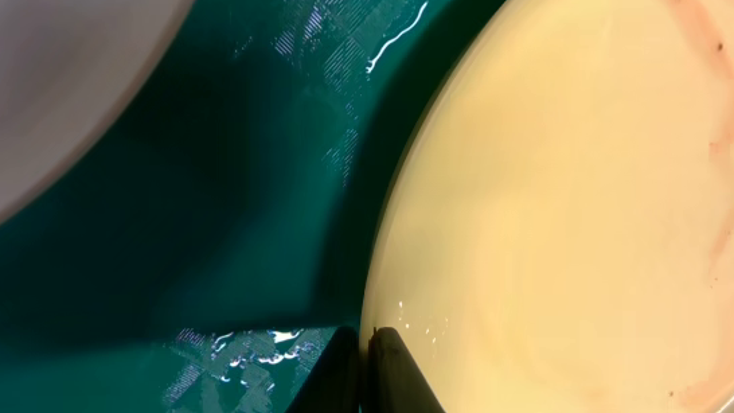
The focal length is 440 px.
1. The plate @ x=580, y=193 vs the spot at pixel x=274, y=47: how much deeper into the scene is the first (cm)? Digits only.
2.8
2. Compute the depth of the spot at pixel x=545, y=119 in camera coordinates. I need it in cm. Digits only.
10.2
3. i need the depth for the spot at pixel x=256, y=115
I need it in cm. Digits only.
8.5
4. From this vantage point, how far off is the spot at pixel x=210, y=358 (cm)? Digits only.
9.8
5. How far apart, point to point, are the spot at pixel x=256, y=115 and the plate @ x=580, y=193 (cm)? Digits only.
8.2
